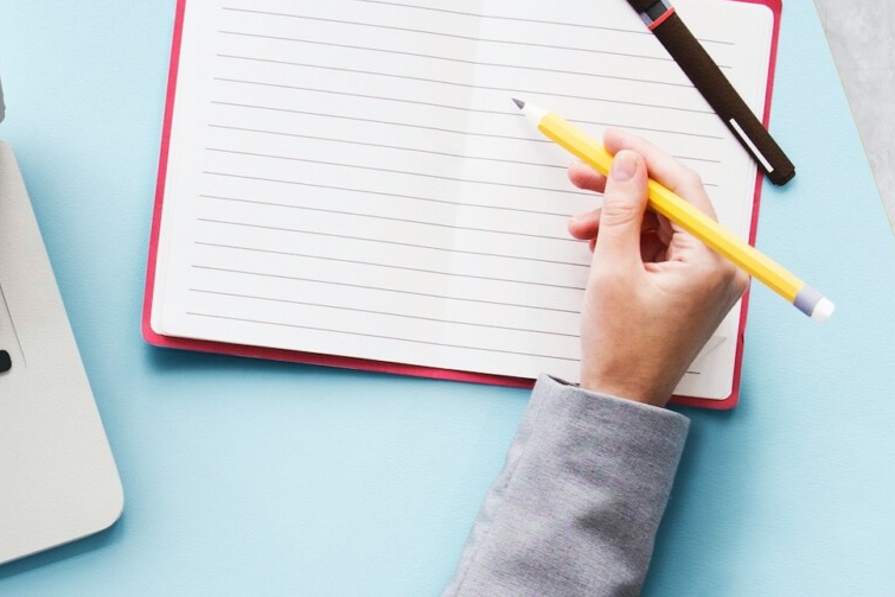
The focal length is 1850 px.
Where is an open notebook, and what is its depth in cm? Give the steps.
Position in the image: (416, 156)
Edges: (160, 178), (766, 116)
Size in the image = sqrt((766 - 160)^2 + (178 - 116)^2) = 609 px
Actual size ≈ 27.2 cm
Distance = focal length * actual size / size in the image = 1850 * 27.2 / 609 = 82.6 cm
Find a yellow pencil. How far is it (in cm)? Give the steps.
Position in the image: (686, 217)
Edges: (517, 100), (831, 317)
Size in the image = sqrt((831 - 517)^2 + (317 - 100)^2) = 382 px
Actual size ≈ 16.2 cm
Distance = focal length * actual size / size in the image = 1850 * 16.2 / 382 = 78.5 cm
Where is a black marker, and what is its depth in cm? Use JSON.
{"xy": [669, 24], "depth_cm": 83.2}
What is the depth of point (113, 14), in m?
0.841
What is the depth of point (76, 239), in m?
0.828
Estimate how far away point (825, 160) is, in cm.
84.2
